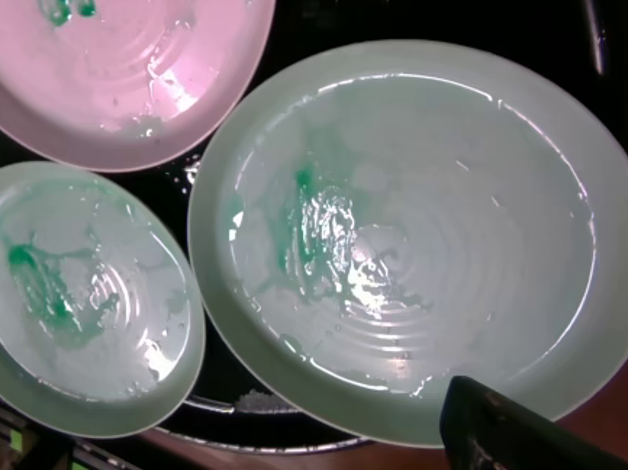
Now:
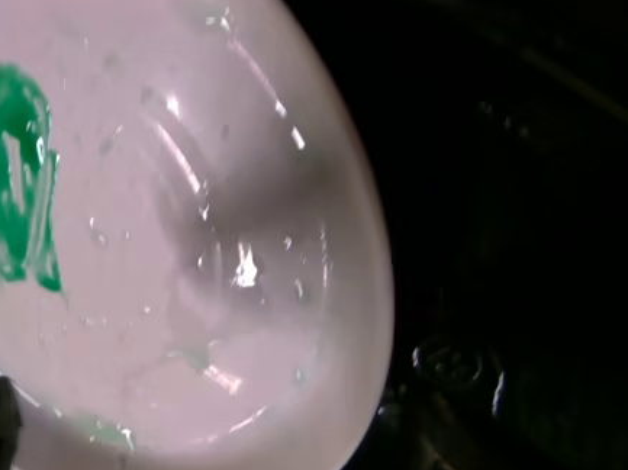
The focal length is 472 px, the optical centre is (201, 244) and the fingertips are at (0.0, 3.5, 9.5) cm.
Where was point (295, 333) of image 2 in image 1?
out of view
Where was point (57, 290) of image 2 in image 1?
[91, 15]
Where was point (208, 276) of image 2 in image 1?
out of view
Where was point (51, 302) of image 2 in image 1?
[88, 24]
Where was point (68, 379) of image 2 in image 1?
[108, 95]
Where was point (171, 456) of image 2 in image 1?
[188, 111]
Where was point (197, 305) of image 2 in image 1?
out of view
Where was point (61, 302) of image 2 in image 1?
[95, 24]
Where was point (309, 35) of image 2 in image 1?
out of view
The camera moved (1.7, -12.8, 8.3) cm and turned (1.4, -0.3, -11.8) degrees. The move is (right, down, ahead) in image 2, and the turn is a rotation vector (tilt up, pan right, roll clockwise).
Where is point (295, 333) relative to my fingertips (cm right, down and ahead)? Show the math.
Match in image 1: out of view, so can't triangulate
Depth ≈ 11.5 cm
Right of the camera = (x - centre x) * depth / focal length = (295 - 201) * 11.5 / 472 = 2.3 cm
Down from the camera = (y - centre y) * depth / focal length = (333 - 244) * 11.5 / 472 = 2.2 cm
From the fingertips = (right, down, depth) - fingertips = (2.3, 2.2, 11.5) - (0.0, 3.5, 9.5) = (2.3, -1.3, 2.0) cm
Would the fingertips close on that exact spot? no
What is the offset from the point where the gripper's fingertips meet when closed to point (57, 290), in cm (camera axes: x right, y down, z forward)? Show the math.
Match in image 1: (91, 15)
Lens distortion: small
Without the rotation = (91, 15) rotated by (-1.4, 0.3, 11.8) degrees = (142, 12)
Shift in y = 12 - 290 = -278 px
Pixels from centre = 12 - 244 = -232 px
Depth = (focal length * move down - pixels from centre * move ahead) / shift = (472 * (-12.8) - (-232) * 8.3) / (-278) = (-6041.6 - (-1925.6)) / (-278) = -4116 / (-278) = 14.8 cm
Right of the camera = (x - centre x) * depth / focal length = (57 - 201) * 14.8 / 472 = -4.5 cm
Down from the camera = (y - centre y) * depth / focal length = (290 - 244) * 14.8 / 472 = 1.4 cm
From the fingertips = (right, down, depth) - fingertips = (-4.5, 1.4, 14.8) - (0.0, 3.5, 9.5) = (-4.5, -2.1, 5.3) cm
Would the fingertips close on that exact spot? no
